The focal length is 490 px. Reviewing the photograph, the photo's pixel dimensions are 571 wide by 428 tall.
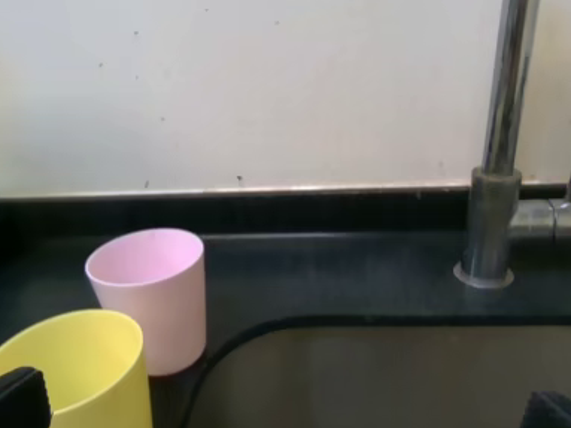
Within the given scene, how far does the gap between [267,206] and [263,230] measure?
0.085 ft

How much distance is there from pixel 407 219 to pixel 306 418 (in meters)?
0.211

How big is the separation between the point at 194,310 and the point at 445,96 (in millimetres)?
299

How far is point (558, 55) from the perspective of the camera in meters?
0.432

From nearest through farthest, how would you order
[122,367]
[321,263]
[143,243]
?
1. [122,367]
2. [143,243]
3. [321,263]

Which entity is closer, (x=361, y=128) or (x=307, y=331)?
(x=307, y=331)

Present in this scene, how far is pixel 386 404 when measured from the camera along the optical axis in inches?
15.52

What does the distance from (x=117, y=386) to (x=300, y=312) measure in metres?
0.188

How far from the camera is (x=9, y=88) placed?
479 mm

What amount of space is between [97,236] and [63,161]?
84 mm

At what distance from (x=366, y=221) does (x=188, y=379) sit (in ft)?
0.790

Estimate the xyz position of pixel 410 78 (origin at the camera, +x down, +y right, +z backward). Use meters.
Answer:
(-0.123, 0.114, -0.448)

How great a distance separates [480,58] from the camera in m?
0.438

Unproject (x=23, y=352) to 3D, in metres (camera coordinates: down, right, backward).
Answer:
(0.069, -0.131, -0.239)

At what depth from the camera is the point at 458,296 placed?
0.386m

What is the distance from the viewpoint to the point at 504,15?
0.342 meters

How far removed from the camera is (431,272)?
417 millimetres

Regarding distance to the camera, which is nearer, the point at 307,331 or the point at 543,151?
the point at 307,331

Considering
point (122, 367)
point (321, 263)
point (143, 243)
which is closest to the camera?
point (122, 367)

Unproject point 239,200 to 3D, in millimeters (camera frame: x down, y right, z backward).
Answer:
(-13, -46, -490)

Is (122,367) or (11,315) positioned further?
(11,315)

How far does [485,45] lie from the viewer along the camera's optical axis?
433 millimetres

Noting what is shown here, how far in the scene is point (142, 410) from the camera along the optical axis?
236 mm
